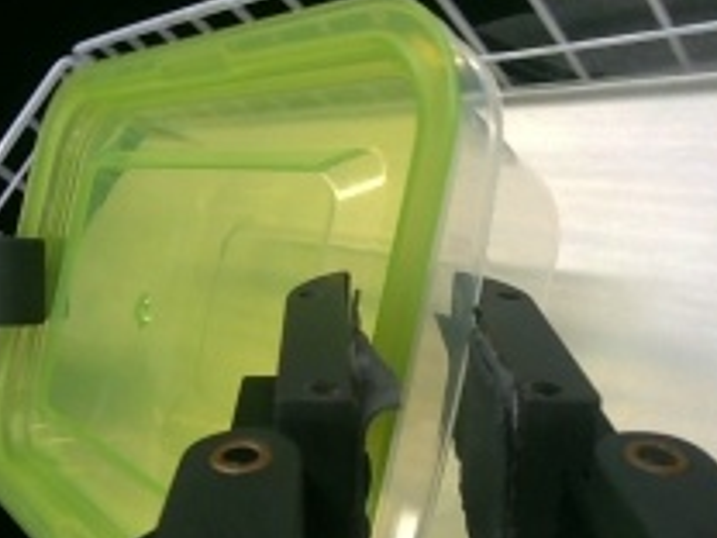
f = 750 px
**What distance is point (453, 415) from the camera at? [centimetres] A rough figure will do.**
10

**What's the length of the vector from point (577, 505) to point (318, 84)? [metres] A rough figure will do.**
0.11

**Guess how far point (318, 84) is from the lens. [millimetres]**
156

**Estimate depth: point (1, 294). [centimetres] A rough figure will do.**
20

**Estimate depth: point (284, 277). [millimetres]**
170

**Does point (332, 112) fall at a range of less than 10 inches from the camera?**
Yep.

